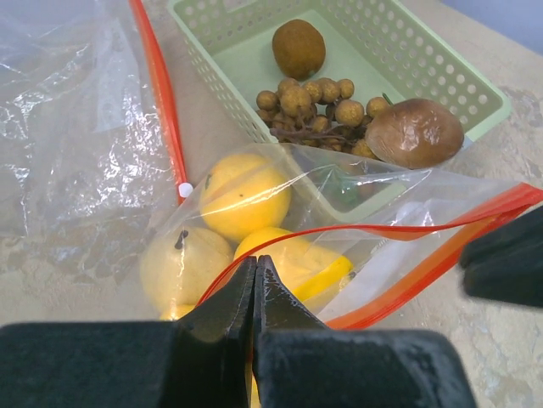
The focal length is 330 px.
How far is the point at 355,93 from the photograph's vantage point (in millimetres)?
396

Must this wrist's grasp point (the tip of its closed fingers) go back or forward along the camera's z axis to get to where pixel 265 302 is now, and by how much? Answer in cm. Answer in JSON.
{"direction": "back", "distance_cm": 5.7}

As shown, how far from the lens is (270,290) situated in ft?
0.33

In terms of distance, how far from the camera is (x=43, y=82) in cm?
36.6

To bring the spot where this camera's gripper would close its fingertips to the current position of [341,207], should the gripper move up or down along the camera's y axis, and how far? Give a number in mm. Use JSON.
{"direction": "up", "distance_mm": 24}

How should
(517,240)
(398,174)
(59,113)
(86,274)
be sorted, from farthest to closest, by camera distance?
(59,113) > (86,274) > (398,174) > (517,240)

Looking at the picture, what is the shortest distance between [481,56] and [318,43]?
0.769ft

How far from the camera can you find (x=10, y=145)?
13.88 inches

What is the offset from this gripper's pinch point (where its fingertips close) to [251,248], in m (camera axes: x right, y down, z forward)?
(-0.010, 0.006, 0.099)

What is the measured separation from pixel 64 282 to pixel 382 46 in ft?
1.38

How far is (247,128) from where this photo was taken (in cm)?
33.9

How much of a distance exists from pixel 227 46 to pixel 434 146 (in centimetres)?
28.3

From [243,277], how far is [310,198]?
0.16 m

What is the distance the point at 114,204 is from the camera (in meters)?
0.34

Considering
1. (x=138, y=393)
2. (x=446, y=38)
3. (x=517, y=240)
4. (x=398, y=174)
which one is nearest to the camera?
(x=138, y=393)

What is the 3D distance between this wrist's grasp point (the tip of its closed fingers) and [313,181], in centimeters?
13.0

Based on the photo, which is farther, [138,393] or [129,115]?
[129,115]

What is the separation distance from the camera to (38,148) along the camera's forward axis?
356 millimetres

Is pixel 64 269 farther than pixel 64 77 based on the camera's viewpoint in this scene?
No

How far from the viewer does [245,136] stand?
363 mm

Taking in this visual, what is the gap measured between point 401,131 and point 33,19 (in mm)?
421

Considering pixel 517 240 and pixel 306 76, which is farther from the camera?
pixel 306 76

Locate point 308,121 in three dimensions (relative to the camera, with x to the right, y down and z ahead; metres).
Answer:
(0.030, -0.078, 0.299)

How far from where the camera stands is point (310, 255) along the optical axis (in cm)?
24.1

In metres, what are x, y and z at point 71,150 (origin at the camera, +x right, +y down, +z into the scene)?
(-0.223, -0.061, 0.357)

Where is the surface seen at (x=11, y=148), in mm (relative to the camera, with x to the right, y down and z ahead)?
(-286, -63, 353)
